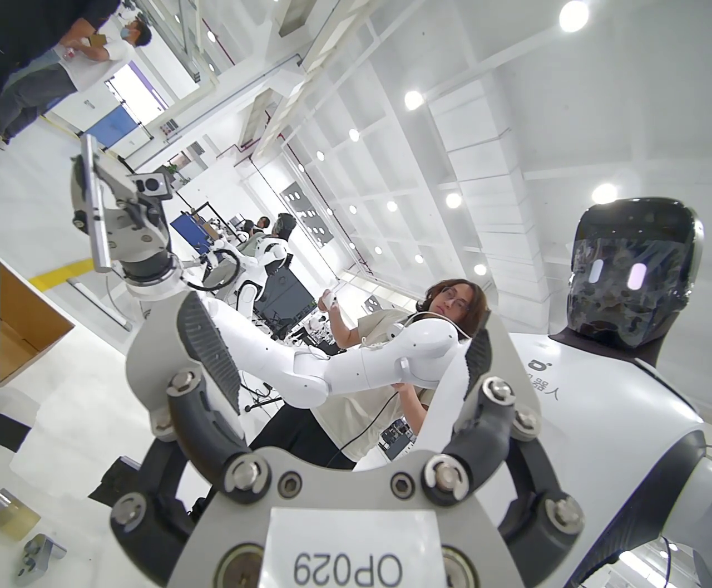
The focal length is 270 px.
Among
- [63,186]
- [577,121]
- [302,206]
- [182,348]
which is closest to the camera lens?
[182,348]

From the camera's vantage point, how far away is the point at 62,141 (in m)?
3.15

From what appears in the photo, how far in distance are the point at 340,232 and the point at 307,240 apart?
3.337 feet

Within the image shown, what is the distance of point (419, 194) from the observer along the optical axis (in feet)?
17.14

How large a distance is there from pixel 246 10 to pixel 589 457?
725.6 centimetres

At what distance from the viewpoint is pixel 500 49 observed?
9.149ft

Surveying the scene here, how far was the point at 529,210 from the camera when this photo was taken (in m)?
4.06

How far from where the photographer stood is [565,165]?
326.1 centimetres

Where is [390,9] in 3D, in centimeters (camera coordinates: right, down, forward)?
(59.8, -389.3, 330.8)

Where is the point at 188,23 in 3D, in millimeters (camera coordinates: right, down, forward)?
(-2802, -4904, 4285)

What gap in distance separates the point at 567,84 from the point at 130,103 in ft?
20.68

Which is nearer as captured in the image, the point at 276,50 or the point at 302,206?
the point at 276,50

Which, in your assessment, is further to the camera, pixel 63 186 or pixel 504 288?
pixel 504 288

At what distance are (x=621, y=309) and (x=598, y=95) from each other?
3.77 metres

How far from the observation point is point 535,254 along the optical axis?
440.6cm

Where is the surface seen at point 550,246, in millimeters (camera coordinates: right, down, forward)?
(3348, -863, 4238)

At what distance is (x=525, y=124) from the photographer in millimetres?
3274

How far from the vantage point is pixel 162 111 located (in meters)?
4.50

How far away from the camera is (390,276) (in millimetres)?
7516

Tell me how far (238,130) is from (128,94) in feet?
8.31

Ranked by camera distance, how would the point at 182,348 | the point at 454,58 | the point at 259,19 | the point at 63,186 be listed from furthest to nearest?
the point at 259,19 > the point at 454,58 > the point at 63,186 > the point at 182,348

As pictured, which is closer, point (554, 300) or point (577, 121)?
point (577, 121)

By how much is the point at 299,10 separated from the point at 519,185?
15.599 ft
